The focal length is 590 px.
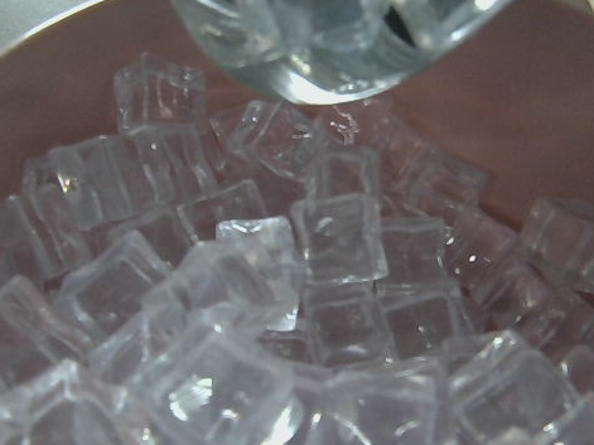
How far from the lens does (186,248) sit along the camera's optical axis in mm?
206

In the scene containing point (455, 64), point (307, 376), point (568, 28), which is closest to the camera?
point (307, 376)

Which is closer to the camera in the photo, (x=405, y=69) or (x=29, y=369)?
(x=29, y=369)

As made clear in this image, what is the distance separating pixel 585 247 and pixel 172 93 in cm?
15.1

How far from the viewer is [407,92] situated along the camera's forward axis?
0.222 m

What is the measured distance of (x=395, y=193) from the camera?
0.727 feet

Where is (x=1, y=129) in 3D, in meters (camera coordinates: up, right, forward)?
(0.029, -0.091, 0.182)

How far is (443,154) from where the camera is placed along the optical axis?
22.0 centimetres

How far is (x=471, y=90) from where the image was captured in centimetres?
21.1

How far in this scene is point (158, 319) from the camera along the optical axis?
151mm

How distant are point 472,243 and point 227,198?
0.294 feet

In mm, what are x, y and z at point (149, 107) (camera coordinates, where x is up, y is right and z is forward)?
(41, -53, 210)

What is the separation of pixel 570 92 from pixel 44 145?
6.82 inches

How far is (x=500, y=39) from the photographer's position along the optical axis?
7.78 inches

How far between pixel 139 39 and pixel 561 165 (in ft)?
0.498

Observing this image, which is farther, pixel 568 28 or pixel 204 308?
pixel 568 28

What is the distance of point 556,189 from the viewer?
20.4 cm

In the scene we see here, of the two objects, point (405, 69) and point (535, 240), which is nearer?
point (405, 69)

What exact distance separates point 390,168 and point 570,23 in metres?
0.075

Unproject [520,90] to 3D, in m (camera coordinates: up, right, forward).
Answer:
(0.045, 0.076, 0.202)

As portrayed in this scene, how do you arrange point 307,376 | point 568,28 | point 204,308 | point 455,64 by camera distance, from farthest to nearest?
point 455,64 > point 568,28 > point 204,308 > point 307,376

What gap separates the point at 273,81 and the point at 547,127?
0.096 meters

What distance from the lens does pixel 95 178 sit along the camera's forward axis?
0.196m
